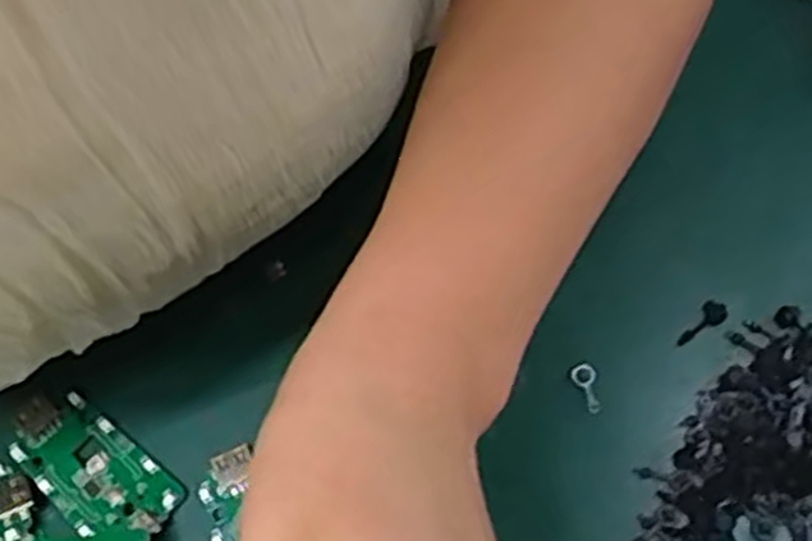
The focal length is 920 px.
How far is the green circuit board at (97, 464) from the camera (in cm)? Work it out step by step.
Endpoints: (18, 408), (157, 532)
Actual size ≈ 6.1 cm
Size in pixels = sqrt((157 - 18)^2 + (532 - 408)^2) = 186 px
Distance = focal length * actual size / size in pixels = 920 * 6.1 / 186 = 30.2 cm
